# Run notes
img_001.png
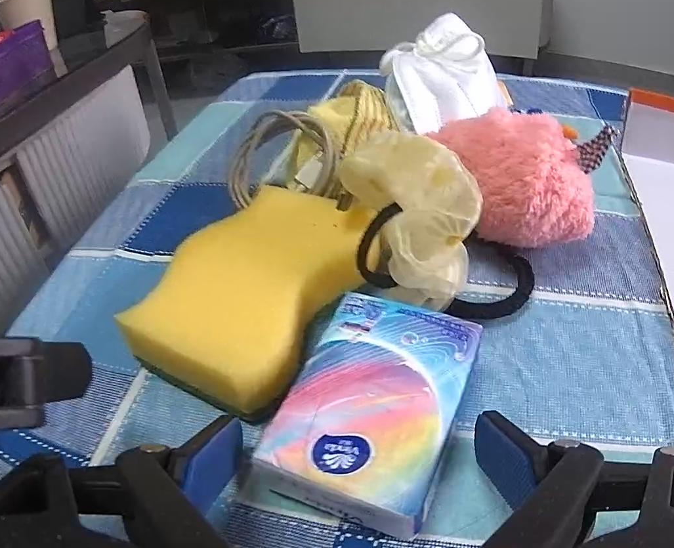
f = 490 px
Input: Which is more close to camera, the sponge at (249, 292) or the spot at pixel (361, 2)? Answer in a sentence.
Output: The nearer one is the sponge at (249, 292).
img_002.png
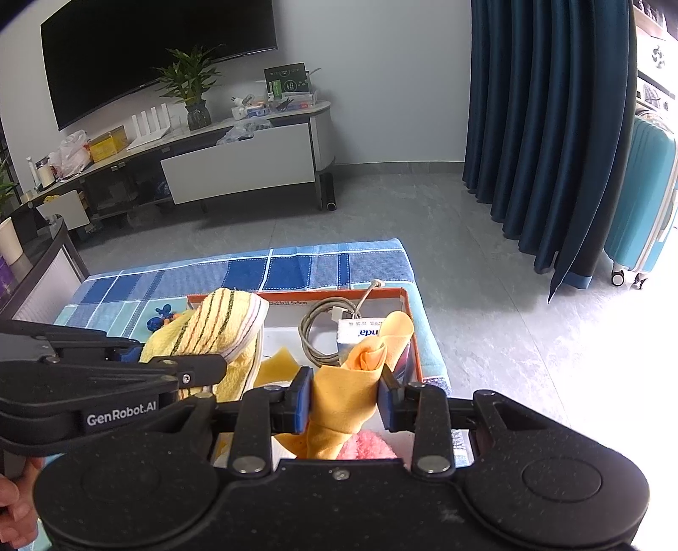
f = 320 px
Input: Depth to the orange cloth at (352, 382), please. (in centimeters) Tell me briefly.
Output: Maybe 12.0 centimetres.
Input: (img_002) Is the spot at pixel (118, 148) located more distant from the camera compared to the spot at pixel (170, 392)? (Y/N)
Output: Y
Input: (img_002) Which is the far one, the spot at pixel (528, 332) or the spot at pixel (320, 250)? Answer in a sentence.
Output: The spot at pixel (528, 332) is more distant.
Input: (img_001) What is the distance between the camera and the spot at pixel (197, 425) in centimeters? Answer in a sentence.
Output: That's 17.5 centimetres.
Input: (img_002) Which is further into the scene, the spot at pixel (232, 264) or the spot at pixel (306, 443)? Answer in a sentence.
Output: It would be the spot at pixel (232, 264).
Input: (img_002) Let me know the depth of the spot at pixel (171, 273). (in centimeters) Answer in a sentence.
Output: I'd say 44.0 centimetres.
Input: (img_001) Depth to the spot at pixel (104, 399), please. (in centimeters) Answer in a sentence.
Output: That's 18.7 centimetres.
